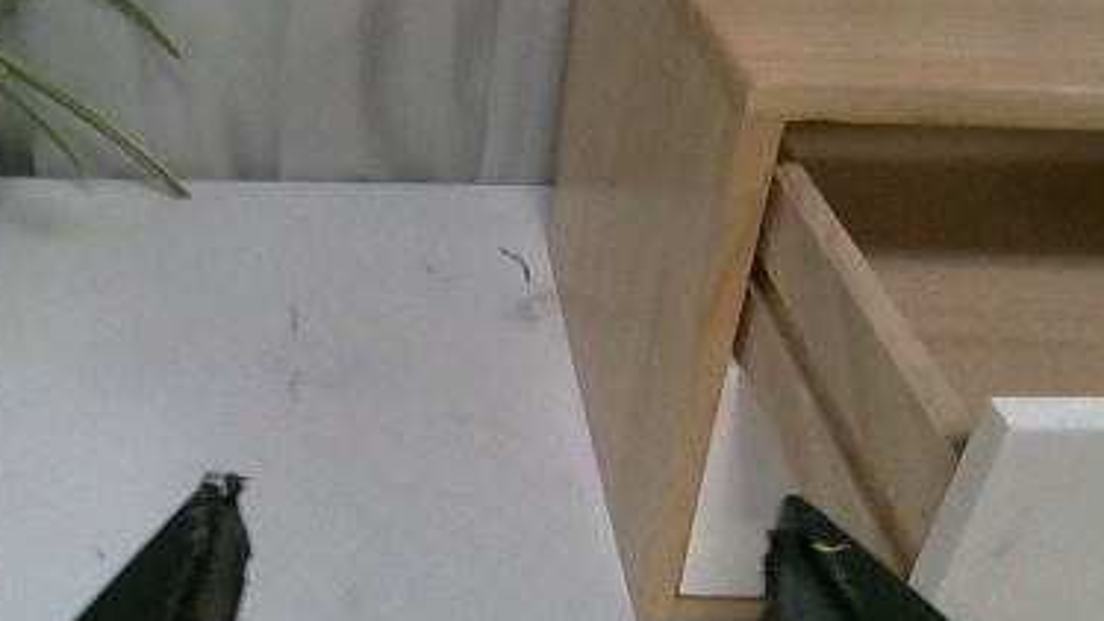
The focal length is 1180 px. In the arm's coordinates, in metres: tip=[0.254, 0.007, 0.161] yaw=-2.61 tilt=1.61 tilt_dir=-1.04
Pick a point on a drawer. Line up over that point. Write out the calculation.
Drawer: at (946, 269)
Going straight down, the gripper lands: below the picture
Gap right in the picture: about 0.187 m
Gap up in the picture: about 0.263 m
Picture right, in the arm's axes = (cos(yaw), sin(yaw)) = (cos(-2.61), sin(-2.61)) = (-0.862, -0.507)
Picture up, in the arm's axes = (-sin(yaw), cos(yaw)) = (0.507, -0.862)
Move = gap right * picture right + gap up * picture up = 0.187 * (-0.862, -0.507) + 0.263 * (0.507, -0.862) = (-0.028, -0.322) m
New position = tip + move = (0.254, 0.007) + (-0.028, -0.322) = (0.226, -0.315) m
Distance to move = sqrt((-0.028)^2 + (-0.322)^2) = 0.323 m
Lined up before the move (within 0.02 m)? 0.323 >= 0.02, so no
